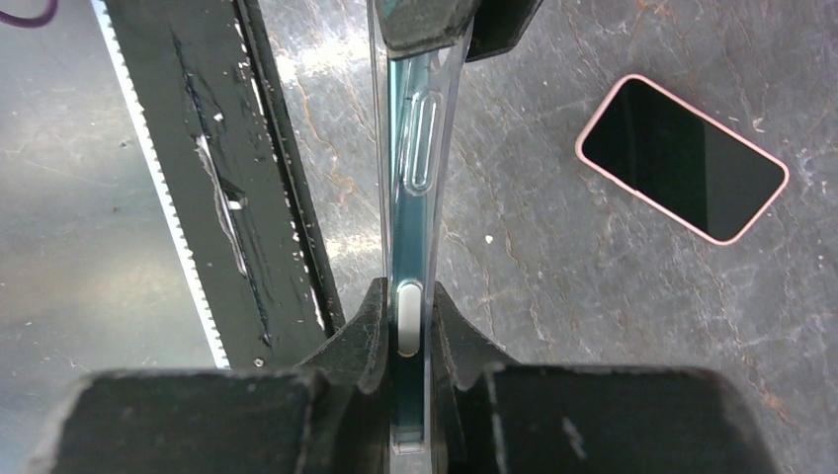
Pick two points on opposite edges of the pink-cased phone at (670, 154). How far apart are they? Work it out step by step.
Real size ≈ 15.5 cm
Edges: (597, 109), (763, 212)
Size in the image = √((763 - 597)² + (212 - 109)²) = 195 px
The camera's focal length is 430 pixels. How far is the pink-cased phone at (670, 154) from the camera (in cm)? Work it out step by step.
Depth = focal length × real size / size in the image = 430 × 15.5 / 195 = 34.2 cm
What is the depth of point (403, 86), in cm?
7.9
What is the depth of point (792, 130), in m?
0.327
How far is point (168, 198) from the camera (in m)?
0.407
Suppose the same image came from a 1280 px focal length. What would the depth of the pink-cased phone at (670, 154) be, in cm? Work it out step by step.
Depth = focal length × real size / size in the image = 1280 × 15.5 / 195 = 101.7 cm
